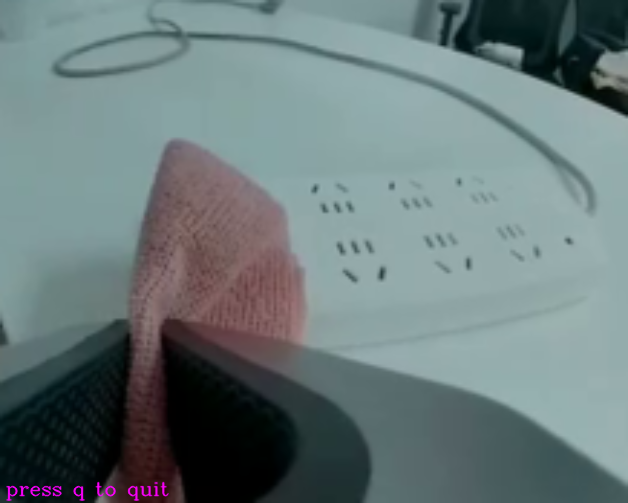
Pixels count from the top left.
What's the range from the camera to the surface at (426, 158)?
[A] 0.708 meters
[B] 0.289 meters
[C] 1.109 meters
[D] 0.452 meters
[B]
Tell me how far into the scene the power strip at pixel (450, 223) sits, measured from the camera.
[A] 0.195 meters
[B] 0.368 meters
[A]
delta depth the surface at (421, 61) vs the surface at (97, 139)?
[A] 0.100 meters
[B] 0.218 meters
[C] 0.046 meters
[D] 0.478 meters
[B]
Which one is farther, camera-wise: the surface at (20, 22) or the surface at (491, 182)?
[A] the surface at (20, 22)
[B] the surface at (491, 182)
[A]
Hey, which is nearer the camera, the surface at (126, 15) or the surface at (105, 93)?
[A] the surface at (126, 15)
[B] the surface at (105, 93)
[B]
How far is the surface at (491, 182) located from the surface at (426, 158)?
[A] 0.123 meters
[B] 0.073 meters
[B]
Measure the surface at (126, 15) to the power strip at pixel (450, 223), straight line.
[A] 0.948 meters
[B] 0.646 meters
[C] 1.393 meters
[B]
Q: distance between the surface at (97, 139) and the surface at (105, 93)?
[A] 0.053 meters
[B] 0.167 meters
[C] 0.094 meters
[C]
